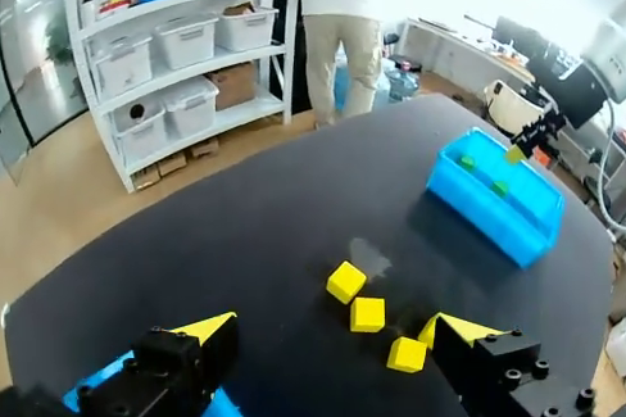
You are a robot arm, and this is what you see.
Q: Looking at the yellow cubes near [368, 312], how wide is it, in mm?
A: 34 mm, roughly.
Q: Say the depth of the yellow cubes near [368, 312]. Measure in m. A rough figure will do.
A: The depth is 0.26 m.
